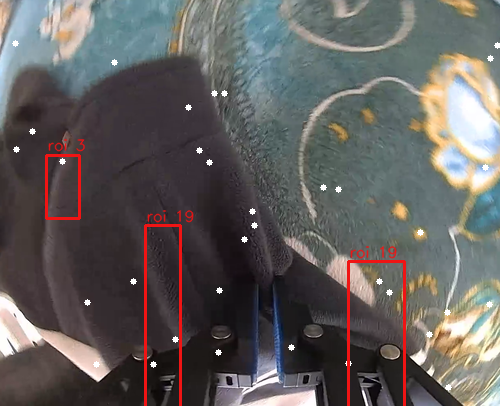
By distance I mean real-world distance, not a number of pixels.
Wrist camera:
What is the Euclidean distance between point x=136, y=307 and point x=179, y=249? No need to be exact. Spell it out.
two inches
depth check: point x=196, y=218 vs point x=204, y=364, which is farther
point x=196, y=218
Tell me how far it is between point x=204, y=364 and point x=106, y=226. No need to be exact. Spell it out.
four inches
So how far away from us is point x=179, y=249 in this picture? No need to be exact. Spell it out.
five inches
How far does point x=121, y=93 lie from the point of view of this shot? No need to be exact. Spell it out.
five inches
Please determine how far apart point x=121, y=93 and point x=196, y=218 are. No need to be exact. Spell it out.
three inches
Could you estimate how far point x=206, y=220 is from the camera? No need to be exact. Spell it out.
four inches
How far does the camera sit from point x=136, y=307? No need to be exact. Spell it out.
five inches
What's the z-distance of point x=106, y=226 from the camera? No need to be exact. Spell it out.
five inches
